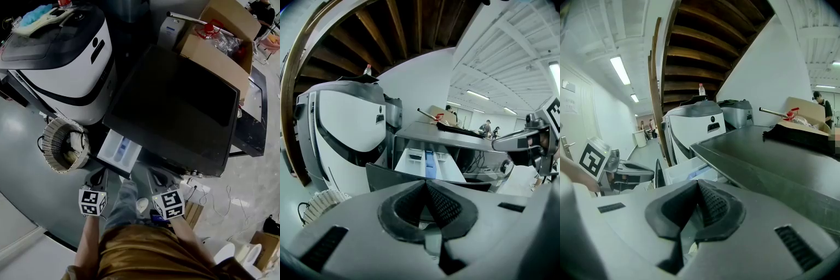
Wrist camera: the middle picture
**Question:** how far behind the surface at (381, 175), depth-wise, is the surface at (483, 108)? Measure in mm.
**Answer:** 3898

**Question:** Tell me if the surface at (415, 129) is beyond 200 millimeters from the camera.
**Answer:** yes

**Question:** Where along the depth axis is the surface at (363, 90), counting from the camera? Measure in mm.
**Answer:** 354

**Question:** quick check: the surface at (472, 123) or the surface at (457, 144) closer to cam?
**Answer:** surface at (457, 144)

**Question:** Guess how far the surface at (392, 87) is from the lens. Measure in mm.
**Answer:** 1374

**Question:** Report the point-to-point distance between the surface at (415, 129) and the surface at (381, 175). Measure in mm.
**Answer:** 269

